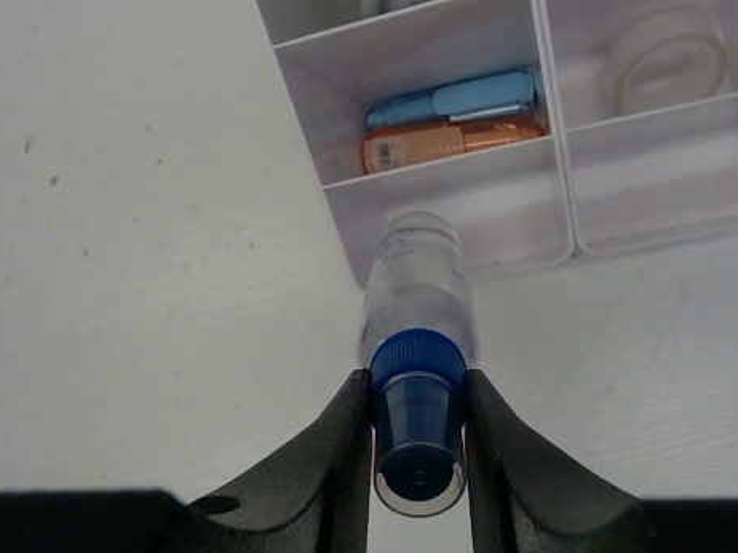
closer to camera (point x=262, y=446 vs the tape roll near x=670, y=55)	tape roll near x=670, y=55
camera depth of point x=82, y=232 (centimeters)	39.0
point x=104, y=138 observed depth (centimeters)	38.2
